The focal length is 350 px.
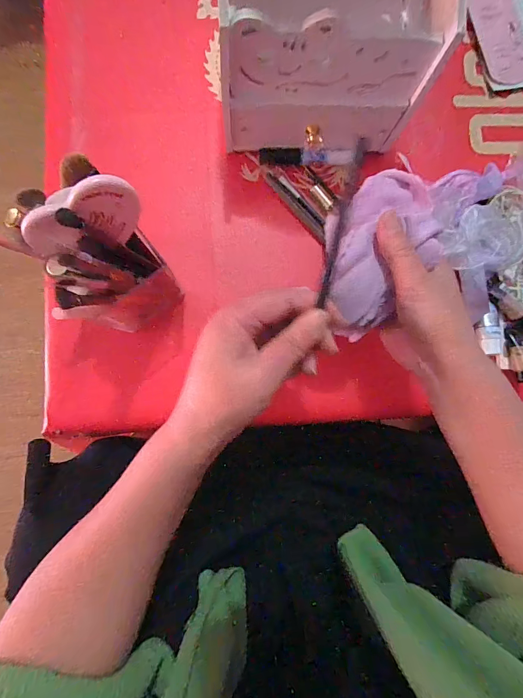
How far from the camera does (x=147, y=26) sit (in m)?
0.391

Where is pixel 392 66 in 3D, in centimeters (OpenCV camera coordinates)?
(10.6, -22.9, 28.7)

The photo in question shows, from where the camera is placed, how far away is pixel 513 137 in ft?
1.317

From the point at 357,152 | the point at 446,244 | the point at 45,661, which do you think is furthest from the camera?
the point at 357,152

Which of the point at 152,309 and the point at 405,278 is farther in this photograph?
the point at 152,309

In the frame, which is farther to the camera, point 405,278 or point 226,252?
point 226,252

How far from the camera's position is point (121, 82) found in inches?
15.50

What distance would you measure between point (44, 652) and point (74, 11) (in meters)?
0.577

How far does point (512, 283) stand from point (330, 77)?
280mm

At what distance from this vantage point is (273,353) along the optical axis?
23.6cm

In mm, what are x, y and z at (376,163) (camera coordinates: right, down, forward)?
(128, -207, 395)

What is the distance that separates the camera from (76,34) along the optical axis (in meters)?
0.382

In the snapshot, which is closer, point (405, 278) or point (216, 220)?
point (405, 278)

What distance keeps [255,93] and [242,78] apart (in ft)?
0.059

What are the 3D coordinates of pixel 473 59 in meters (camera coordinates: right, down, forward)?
(0.241, -0.329, 0.404)

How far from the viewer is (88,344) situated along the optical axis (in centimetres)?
36.2

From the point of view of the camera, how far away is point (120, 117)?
392mm

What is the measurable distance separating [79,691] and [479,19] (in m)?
0.709

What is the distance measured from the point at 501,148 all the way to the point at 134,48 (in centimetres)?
42.5

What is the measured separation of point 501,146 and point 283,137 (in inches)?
9.92

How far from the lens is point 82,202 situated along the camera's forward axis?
8.84 inches

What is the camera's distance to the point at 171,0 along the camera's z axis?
1.273 ft

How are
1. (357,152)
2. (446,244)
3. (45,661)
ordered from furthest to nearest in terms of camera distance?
(357,152) > (446,244) > (45,661)
